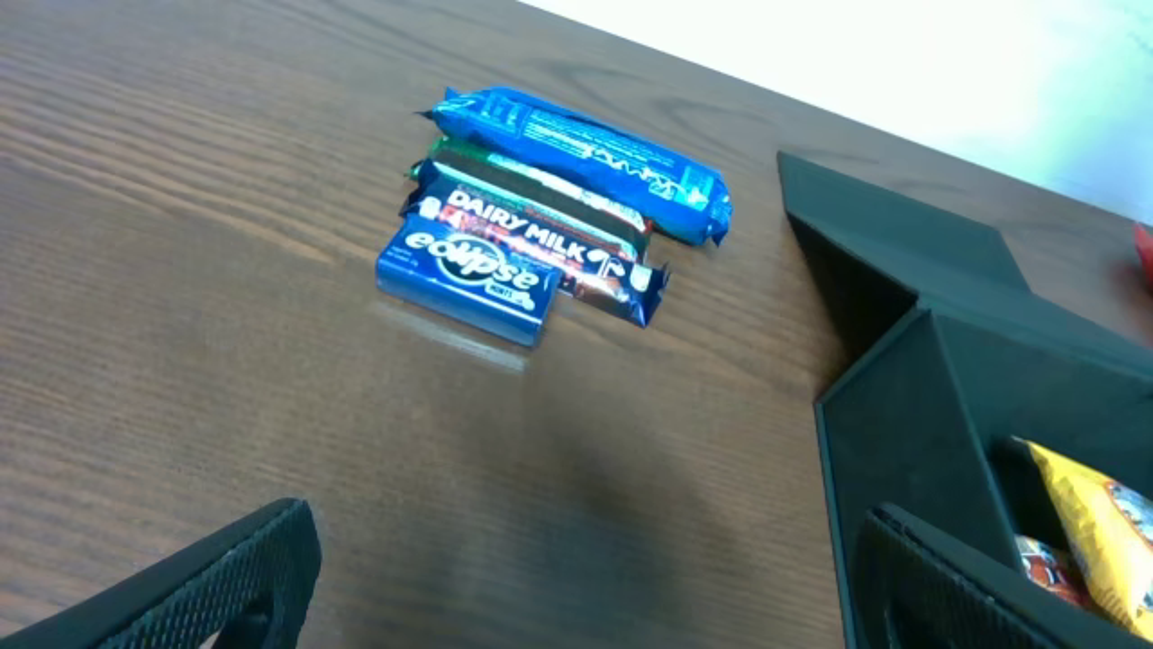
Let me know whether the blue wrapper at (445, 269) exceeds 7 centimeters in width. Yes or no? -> no
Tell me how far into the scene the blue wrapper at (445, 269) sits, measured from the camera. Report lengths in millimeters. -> 262 millimeters, roughly.
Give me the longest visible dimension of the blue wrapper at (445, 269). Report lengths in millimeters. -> It's about 77 millimeters long.
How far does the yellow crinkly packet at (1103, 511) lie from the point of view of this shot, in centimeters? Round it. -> The depth is 24 centimeters.
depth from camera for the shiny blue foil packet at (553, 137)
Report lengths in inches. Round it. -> Depth: 13 inches.
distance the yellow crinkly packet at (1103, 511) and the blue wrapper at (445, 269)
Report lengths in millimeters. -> Estimated: 296 millimeters.
